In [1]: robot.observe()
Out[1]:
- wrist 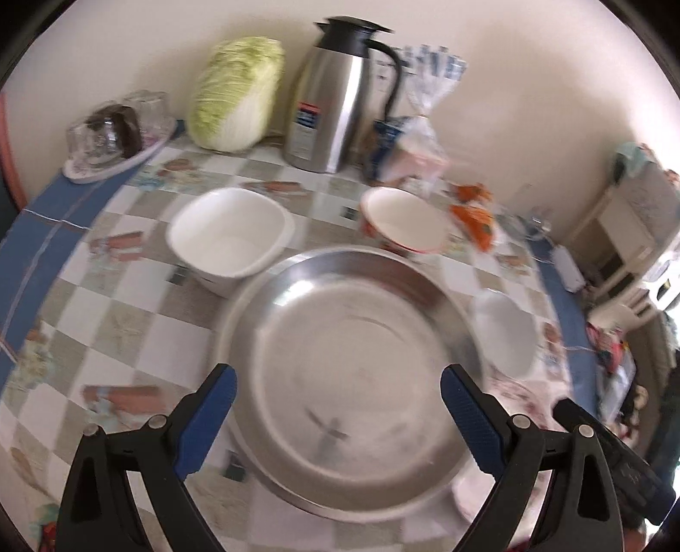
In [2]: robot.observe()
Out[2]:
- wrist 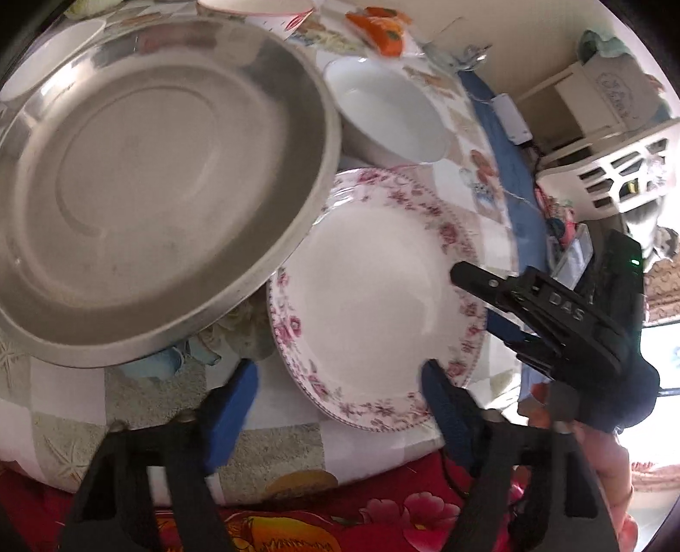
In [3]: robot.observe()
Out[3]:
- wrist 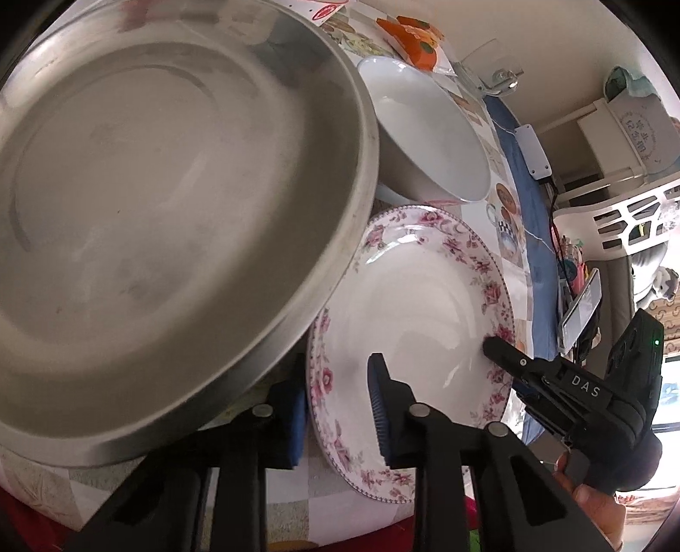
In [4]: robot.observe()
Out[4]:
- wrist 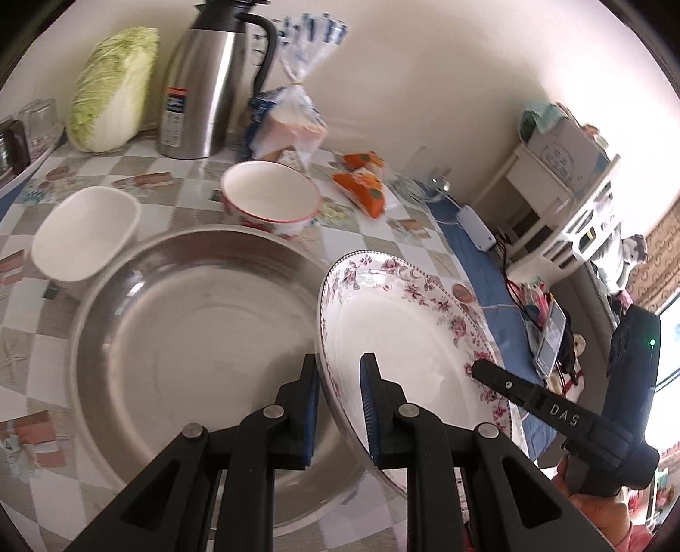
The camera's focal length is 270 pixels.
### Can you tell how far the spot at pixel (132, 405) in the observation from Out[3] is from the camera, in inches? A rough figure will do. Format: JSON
{"estimate_in": 2}

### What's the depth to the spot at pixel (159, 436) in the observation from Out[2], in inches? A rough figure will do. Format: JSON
{"estimate_in": 2}

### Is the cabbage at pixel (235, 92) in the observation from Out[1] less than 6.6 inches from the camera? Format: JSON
{"estimate": false}

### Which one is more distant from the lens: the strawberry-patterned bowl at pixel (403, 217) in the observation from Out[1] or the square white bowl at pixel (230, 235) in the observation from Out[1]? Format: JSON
{"estimate": "strawberry-patterned bowl"}

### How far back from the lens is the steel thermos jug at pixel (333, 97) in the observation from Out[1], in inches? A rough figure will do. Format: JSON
{"estimate_in": 13}

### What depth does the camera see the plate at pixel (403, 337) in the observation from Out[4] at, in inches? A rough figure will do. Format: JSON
{"estimate_in": 7}

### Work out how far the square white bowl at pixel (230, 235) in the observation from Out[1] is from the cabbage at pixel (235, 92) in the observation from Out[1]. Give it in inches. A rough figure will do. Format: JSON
{"estimate_in": 9}

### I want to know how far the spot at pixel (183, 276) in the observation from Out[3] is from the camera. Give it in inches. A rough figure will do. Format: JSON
{"estimate_in": 3}

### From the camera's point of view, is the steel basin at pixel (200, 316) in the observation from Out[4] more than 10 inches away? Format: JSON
{"estimate": false}

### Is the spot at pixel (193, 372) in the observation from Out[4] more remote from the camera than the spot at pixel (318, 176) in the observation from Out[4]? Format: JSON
{"estimate": false}

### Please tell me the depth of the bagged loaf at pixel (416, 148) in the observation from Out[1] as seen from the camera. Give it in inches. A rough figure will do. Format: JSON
{"estimate_in": 14}

